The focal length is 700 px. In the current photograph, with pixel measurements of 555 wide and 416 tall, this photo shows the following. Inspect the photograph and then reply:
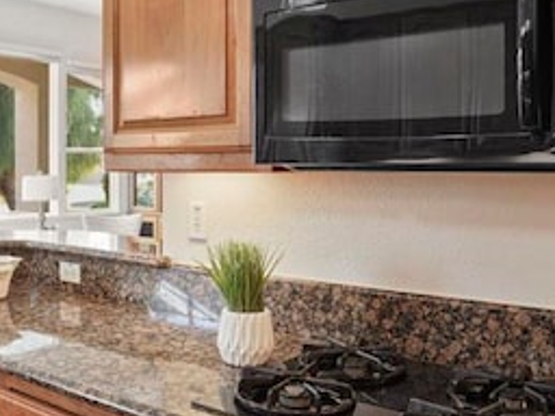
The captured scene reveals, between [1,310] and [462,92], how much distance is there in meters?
1.60

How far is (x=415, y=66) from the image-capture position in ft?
4.14

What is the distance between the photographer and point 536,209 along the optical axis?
5.07 feet

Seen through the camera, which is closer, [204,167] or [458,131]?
[458,131]

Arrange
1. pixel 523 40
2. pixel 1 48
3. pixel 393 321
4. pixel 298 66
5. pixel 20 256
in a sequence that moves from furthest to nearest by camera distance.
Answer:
1. pixel 1 48
2. pixel 20 256
3. pixel 393 321
4. pixel 298 66
5. pixel 523 40

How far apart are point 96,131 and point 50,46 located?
1.00 meters

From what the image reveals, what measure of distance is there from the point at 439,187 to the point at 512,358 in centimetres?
40

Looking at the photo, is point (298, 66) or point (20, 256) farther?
point (20, 256)

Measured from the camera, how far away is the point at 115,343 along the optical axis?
1.78m

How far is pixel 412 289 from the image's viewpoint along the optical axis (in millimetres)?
1710

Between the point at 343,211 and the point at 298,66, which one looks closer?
the point at 298,66

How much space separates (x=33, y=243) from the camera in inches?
100.0

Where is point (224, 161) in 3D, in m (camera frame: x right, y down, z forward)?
(-0.13, -0.11, 1.61)

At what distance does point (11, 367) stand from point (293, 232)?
2.58 feet

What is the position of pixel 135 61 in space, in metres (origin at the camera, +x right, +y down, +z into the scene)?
(-0.37, -0.38, 1.75)

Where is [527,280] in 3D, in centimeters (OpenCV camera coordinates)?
(53, 15, 157)

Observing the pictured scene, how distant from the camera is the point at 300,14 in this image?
140cm

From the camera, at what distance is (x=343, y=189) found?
1804 millimetres

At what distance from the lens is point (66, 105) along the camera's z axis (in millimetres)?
6932

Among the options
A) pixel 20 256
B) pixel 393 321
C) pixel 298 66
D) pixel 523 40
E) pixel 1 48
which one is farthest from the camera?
pixel 1 48

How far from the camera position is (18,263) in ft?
8.01

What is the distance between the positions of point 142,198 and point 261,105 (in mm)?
6864

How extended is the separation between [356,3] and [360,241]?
26.0 inches
